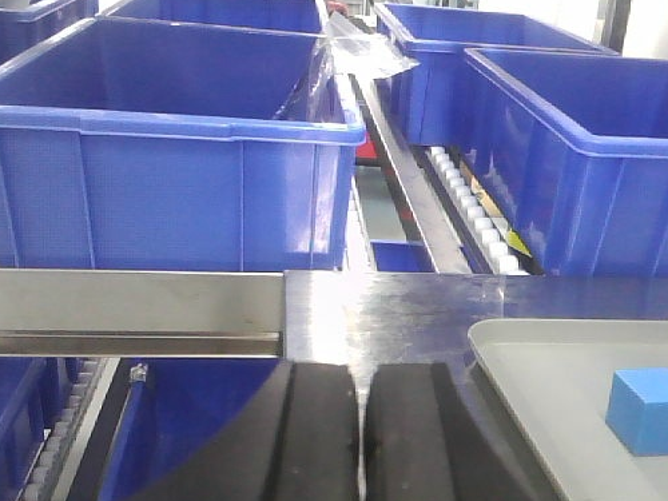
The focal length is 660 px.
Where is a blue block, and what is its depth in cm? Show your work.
Location: (653, 412)
Endpoints: (655, 368), (655, 456)
Size in pixels = 456 − 368 = 88 px
Actual size ≈ 5.0 cm
Depth = focal length × actual size ÷ size in pixels = 660 × 5.0 ÷ 88 = 37.5 cm
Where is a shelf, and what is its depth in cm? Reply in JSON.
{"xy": [107, 311], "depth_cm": 62.4}
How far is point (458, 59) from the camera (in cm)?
100.9
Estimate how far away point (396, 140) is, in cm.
101.3
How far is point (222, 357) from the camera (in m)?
0.666
